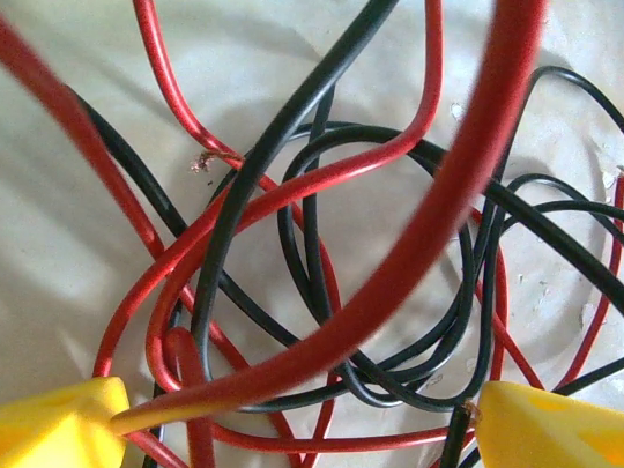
The estimated depth of the point at 551,349 from the camera is 16.5 centimetres.
The estimated depth of the point at 65,32 from the camera is 9.5 centimetres.
The estimated depth of the point at 609,35 from the camera is 19.1 centimetres.
